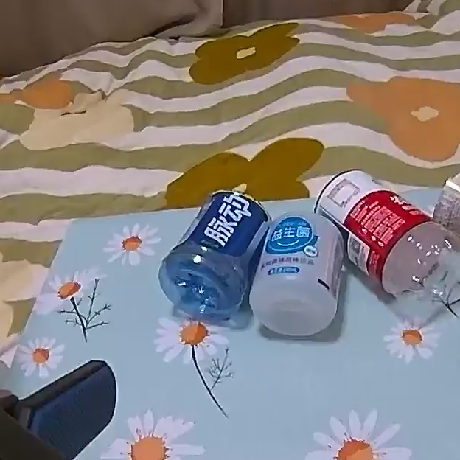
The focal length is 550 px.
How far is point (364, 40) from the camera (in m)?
1.223
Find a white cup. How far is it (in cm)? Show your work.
Pixel: (300, 275)
Edge pixels: (290, 338), (304, 212)
Apparent span = sqrt((304 - 290)**2 + (338 - 212)**2) = 127 px
Real span ~ 9.0 cm
Depth = focal length * real span / apparent span = 550 * 9.0 / 127 = 39.0 cm
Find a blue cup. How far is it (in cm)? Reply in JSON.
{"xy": [215, 256], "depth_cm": 38.2}
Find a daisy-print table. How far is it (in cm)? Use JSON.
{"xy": [304, 393], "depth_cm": 35.6}
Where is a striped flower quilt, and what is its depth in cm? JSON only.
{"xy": [230, 98], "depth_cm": 107.5}
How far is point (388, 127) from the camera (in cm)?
91.3
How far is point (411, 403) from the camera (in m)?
0.342
